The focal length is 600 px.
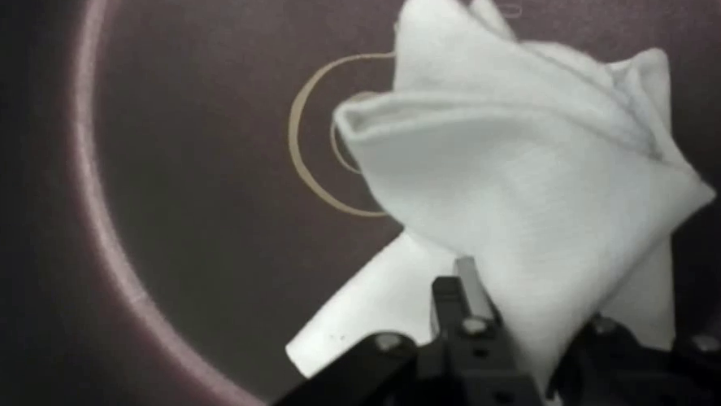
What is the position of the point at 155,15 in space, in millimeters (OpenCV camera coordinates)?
(-76, -69, 229)

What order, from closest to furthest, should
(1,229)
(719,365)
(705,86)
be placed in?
(719,365) → (705,86) → (1,229)

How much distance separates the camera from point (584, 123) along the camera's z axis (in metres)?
0.138

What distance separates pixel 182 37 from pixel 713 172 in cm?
18.8

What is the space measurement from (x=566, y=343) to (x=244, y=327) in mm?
144

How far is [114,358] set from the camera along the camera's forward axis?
0.238 meters

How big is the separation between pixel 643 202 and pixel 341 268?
0.381 feet

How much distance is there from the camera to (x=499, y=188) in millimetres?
144

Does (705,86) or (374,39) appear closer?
(705,86)

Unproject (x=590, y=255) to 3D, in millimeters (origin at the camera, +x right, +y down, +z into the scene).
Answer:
(51, 12, 130)

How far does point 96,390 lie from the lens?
9.03 inches

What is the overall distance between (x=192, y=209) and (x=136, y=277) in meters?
0.040

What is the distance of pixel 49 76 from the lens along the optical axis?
236mm

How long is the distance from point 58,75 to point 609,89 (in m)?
0.199

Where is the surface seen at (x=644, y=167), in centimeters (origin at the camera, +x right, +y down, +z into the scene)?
(6.4, -0.8, 13.1)

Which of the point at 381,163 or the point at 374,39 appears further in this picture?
the point at 374,39

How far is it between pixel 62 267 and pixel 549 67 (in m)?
0.199

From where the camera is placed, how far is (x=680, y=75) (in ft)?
0.592

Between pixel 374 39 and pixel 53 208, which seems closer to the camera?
pixel 374 39

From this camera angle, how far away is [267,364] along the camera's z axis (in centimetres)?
23.4

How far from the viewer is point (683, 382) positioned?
9.8 centimetres

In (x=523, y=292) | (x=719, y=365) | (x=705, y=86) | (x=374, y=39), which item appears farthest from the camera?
(x=374, y=39)

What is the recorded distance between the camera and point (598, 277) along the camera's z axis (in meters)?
0.128
